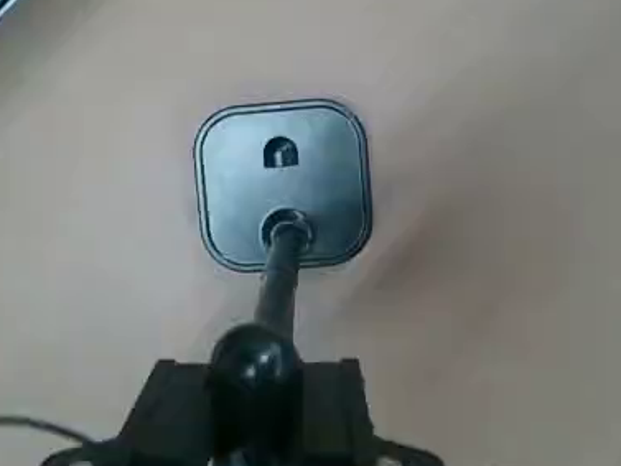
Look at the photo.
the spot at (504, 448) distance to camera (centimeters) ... 50
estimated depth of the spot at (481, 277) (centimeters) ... 48
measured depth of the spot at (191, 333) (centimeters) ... 49
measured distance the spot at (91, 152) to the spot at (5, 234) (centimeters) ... 9
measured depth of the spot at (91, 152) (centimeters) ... 47
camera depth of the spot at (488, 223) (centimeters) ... 48
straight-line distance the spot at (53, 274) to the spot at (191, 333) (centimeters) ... 11
